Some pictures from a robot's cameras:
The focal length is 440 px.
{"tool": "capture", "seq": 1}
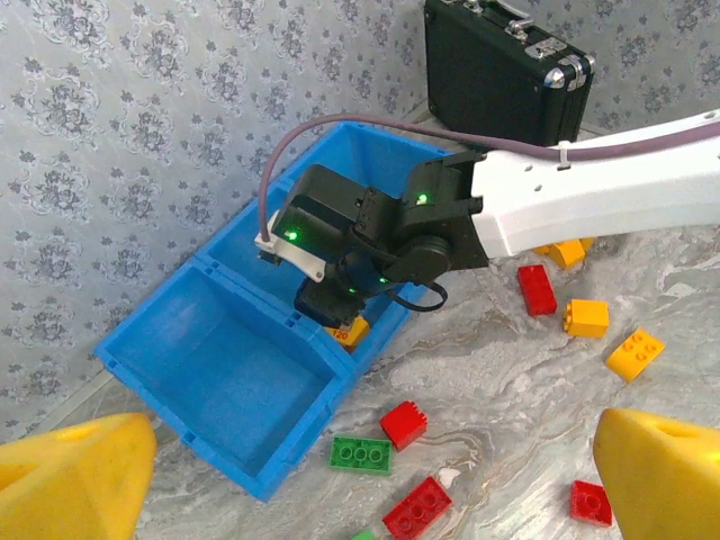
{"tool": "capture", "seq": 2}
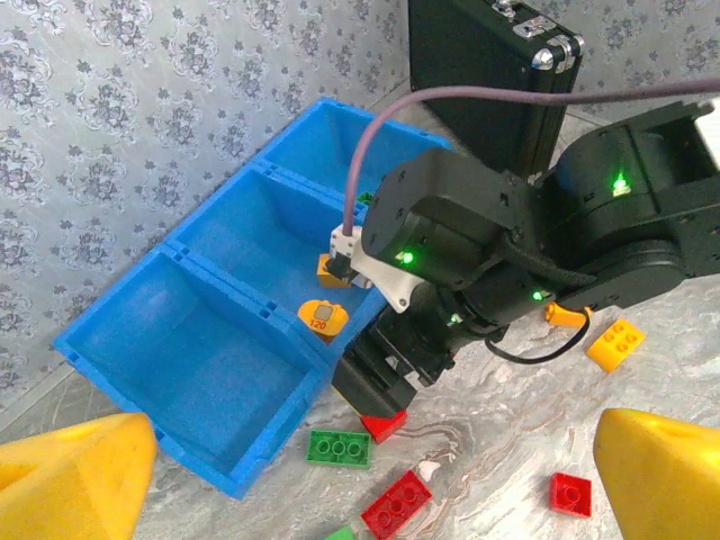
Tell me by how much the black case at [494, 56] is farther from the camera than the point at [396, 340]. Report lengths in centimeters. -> 20.7 cm.
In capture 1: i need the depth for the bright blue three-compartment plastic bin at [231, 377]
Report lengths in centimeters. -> 55.8 cm.
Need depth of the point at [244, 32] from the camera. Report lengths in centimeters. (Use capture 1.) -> 54.2 cm.
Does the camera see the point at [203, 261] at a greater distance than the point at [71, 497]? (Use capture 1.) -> Yes.
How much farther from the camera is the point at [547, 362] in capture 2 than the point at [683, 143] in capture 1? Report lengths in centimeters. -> 25.2 cm.
